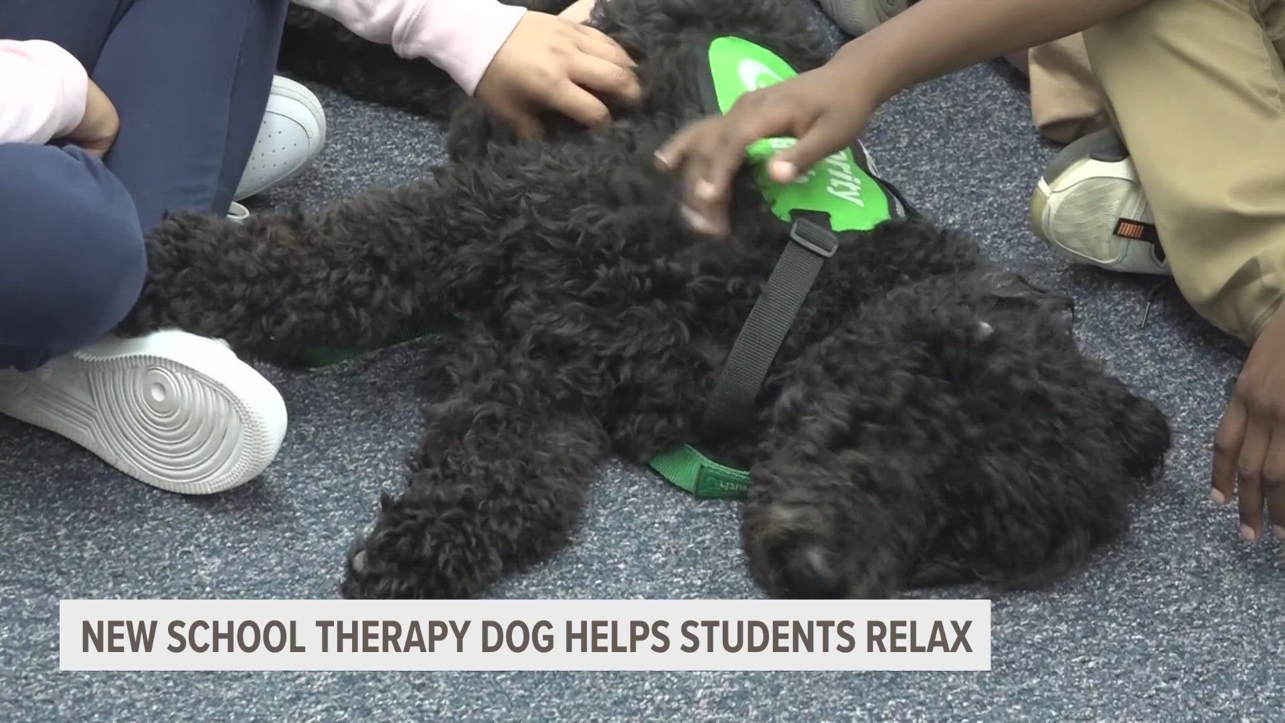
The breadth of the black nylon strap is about 2.3 cm.
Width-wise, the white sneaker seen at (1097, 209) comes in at 7.7 cm.
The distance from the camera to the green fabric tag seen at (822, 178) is 117.0 cm.
